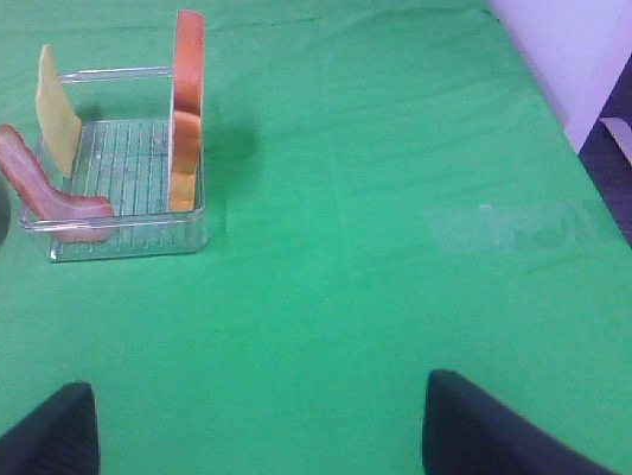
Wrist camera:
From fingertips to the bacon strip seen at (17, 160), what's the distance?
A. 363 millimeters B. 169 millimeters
A.
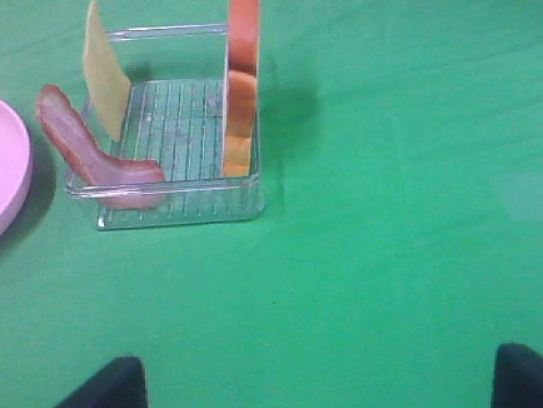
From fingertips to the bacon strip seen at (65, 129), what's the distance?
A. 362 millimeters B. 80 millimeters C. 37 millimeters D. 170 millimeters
A.
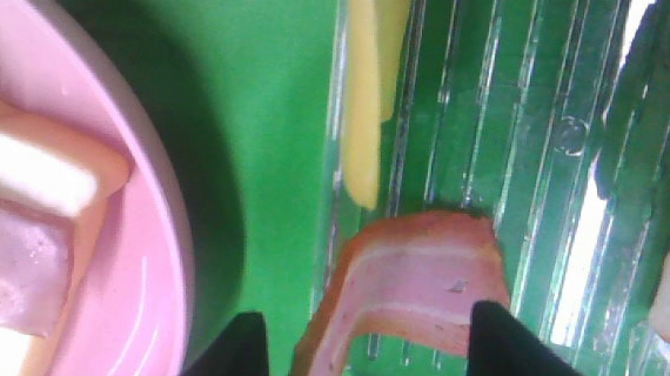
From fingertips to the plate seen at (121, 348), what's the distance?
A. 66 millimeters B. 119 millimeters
B.
